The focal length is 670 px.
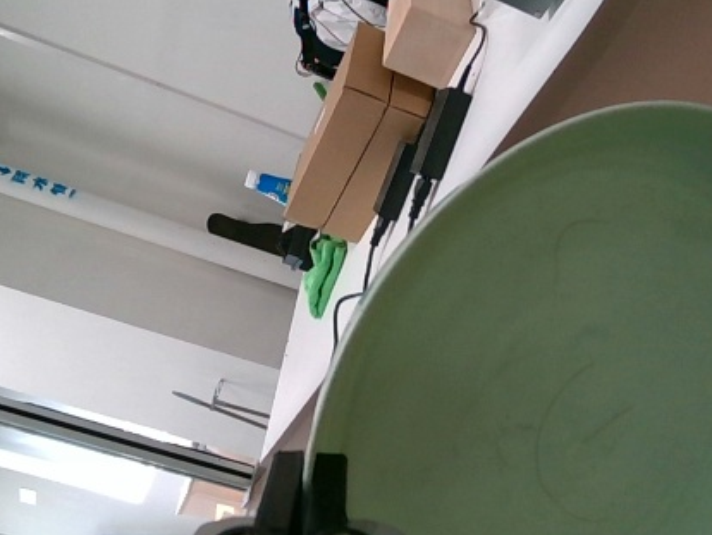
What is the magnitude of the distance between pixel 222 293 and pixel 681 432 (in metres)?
2.50

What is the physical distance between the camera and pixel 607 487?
0.19 m

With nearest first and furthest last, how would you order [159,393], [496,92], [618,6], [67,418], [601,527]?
1. [601,527]
2. [618,6]
3. [496,92]
4. [67,418]
5. [159,393]

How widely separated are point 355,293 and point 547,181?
2.727 ft

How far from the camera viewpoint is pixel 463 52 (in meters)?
0.85

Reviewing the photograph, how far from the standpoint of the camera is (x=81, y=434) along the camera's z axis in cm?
113.0

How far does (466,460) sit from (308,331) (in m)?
1.09

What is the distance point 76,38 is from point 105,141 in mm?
417

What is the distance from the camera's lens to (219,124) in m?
2.58

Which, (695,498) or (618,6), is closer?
(695,498)

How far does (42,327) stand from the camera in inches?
97.52

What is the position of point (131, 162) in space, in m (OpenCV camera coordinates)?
(-0.918, -0.430, 2.697)

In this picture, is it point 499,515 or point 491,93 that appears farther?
point 491,93

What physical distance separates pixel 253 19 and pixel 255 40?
0.08m

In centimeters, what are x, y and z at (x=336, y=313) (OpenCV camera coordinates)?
(-3.1, 7.1, 103.7)

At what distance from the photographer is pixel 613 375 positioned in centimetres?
18.4

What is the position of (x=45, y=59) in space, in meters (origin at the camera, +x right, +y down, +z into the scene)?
(-1.170, -0.785, 2.457)

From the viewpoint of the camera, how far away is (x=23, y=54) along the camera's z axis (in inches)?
96.37

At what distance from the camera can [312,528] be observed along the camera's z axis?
0.13m

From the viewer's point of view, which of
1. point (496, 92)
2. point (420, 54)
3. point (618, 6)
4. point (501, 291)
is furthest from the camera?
point (420, 54)

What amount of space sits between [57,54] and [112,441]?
72.40 inches

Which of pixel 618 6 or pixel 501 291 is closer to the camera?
pixel 501 291

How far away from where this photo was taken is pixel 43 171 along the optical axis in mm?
2740
